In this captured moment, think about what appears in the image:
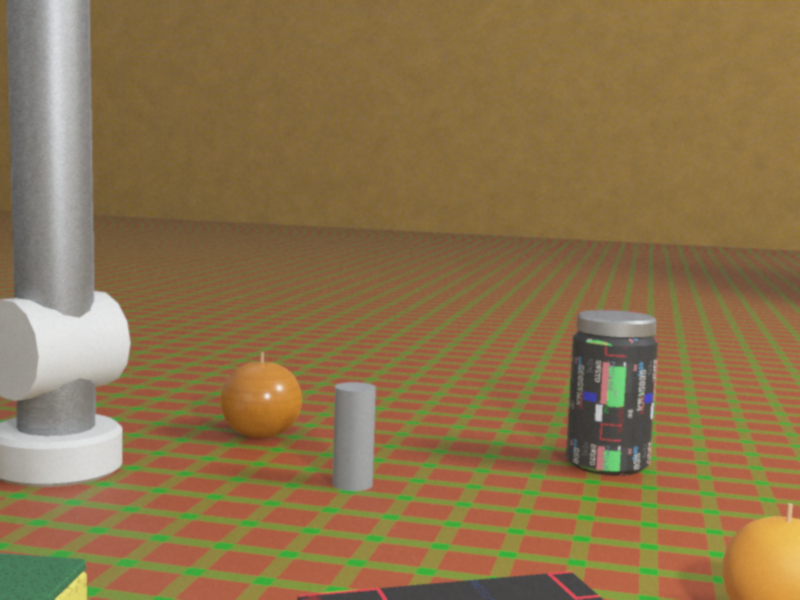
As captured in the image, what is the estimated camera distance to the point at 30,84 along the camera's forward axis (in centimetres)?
77.6

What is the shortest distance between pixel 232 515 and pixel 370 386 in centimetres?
14.9

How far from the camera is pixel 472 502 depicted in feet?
2.607

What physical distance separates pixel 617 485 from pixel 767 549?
0.920 feet

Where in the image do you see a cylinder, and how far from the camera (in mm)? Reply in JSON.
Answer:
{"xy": [353, 436], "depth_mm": 807}

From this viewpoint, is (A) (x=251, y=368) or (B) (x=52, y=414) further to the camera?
(A) (x=251, y=368)

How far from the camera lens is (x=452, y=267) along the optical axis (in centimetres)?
256.4

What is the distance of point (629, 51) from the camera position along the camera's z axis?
3.586m

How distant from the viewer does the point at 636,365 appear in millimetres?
859

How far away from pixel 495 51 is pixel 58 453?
10.247 feet

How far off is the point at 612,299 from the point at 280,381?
4.052 ft

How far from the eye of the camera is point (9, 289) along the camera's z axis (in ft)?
6.205

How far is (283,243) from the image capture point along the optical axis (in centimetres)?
309.7

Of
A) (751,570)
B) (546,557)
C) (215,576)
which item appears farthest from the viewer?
(546,557)

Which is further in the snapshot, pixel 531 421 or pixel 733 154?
pixel 733 154

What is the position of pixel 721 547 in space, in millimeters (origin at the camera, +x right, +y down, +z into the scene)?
(221, 170, 718)

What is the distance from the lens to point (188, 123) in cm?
399.3

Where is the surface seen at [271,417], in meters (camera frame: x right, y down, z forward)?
(-0.114, 0.104, 0.926)
